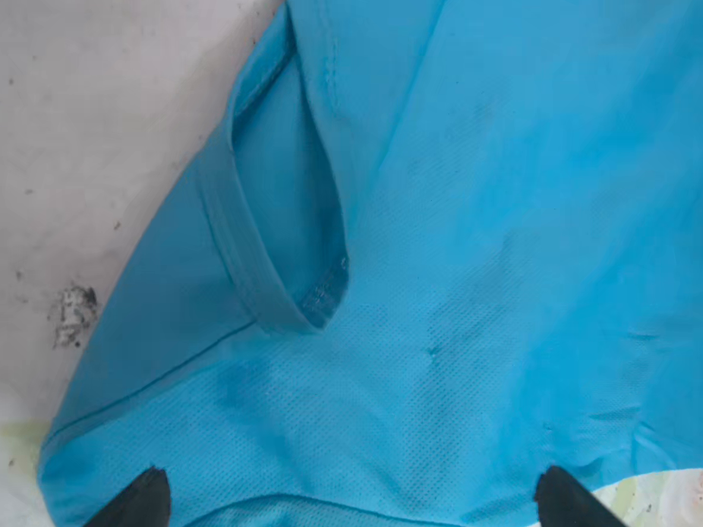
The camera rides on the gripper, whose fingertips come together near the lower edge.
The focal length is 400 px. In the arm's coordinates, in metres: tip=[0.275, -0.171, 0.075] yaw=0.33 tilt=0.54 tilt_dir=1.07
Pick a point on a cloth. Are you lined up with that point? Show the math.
Cloth: at (526, 176)
Where the gripper would land: (292, 404)
Gap right in the image ≈ 0.106 m
Gap up in the image ≈ 0.077 m
Image right, in the arm's axes = (cos(yaw), sin(yaw)) = (cos(0.33), sin(0.33)) = (0.946, 0.324)
Image up, in the arm's axes = (-sin(yaw), cos(yaw)) = (-0.324, 0.946)
Move = gap right × image right + gap up × image up = 0.106 × (0.946, 0.324) + 0.077 × (-0.324, 0.946) = (0.075, 0.107) m
Target = tip + move = (0.275, -0.171) + (0.075, 0.107) = (0.350, -0.064) m
Length of the move = √(0.075² + 0.107²) = 0.131 m
Lined up (within 0.02 m)? 0.131 ≥ 0.02, so no
